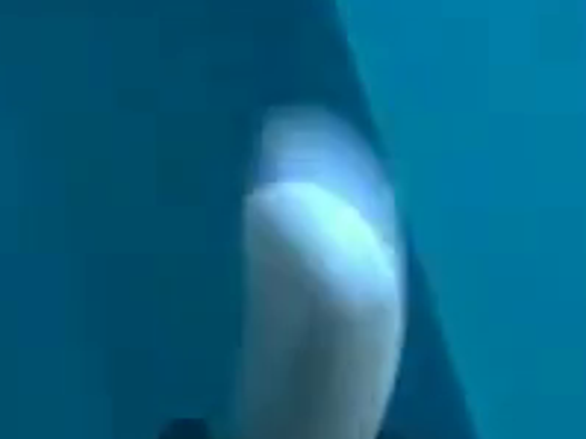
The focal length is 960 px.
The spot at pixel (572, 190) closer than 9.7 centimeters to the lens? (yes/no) no
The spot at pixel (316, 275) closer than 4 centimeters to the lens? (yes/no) no
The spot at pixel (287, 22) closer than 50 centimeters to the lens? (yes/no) yes
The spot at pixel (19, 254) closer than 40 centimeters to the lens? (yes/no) yes
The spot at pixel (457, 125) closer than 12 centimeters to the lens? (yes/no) no
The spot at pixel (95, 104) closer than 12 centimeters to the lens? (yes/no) no
